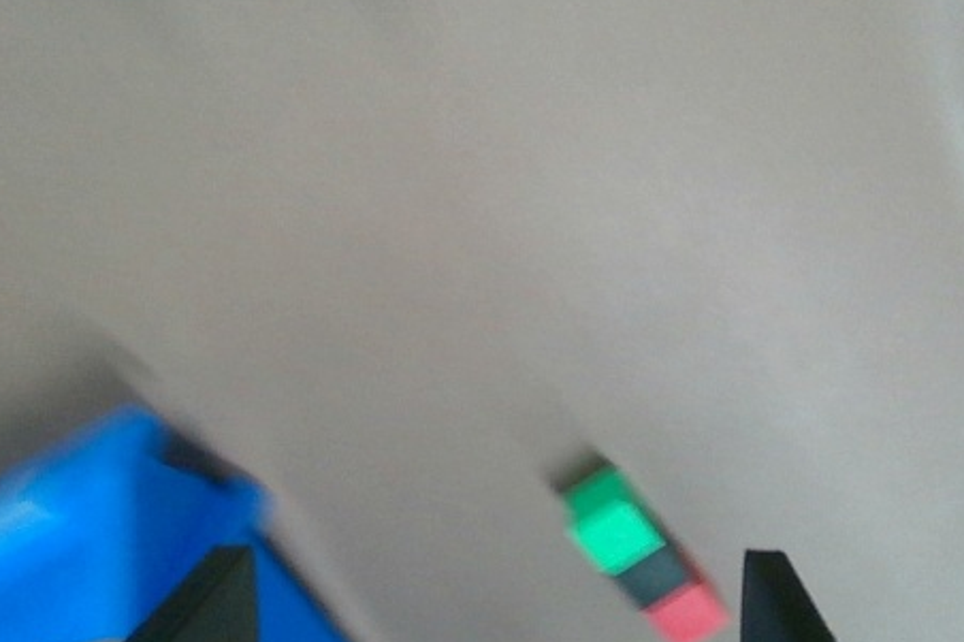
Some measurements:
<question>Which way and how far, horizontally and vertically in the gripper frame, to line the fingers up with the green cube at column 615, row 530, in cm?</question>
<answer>Right: 4.4 cm, down: 9.3 cm.</answer>
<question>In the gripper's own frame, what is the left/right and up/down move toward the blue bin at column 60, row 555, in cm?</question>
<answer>Left: 25.7 cm, down: 10.7 cm.</answer>
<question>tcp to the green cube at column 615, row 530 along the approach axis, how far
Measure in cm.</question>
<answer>27.7 cm.</answer>
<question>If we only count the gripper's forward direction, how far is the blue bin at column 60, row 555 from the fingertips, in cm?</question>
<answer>27.2 cm.</answer>
